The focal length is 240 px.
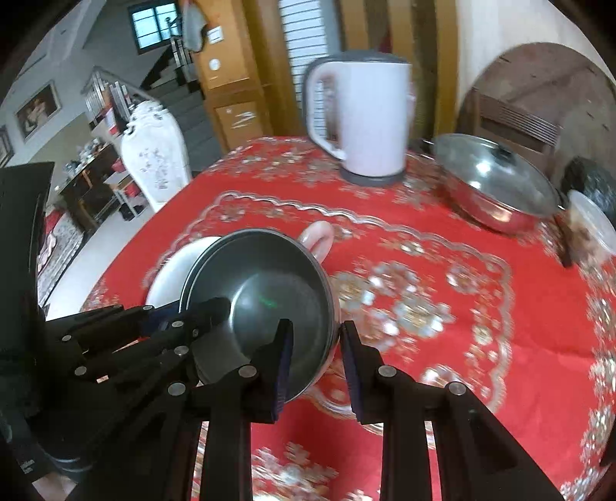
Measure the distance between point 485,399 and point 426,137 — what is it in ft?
3.24

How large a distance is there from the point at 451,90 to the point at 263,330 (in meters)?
0.98

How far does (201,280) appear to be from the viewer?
0.492ft

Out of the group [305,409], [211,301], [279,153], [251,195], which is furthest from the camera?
[279,153]

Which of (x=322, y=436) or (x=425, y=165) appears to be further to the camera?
(x=425, y=165)

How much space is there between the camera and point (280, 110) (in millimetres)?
942

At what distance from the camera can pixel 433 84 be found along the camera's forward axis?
2.118ft

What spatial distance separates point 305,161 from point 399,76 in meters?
0.30

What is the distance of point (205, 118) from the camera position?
2.54 metres

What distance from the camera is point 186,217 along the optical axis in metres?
0.45

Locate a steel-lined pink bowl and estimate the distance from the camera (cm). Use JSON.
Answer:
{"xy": [265, 293], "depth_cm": 16.4}

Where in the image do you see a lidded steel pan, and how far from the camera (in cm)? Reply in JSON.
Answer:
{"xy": [496, 180], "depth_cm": 35.0}

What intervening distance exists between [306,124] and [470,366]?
420 millimetres

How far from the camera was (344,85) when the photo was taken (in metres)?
0.29

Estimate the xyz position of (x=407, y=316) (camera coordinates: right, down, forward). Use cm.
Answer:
(10.9, 6.0, 25.7)

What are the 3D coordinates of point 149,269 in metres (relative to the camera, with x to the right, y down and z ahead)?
(-0.307, 0.008, 0.367)

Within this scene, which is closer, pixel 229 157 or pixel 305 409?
pixel 305 409

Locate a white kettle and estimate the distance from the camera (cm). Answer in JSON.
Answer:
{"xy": [366, 116], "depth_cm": 32.3}

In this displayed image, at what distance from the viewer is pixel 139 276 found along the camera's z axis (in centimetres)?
36.2

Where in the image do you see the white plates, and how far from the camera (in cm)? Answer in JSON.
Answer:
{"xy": [172, 270], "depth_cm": 27.8}

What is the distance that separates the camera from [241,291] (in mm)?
166
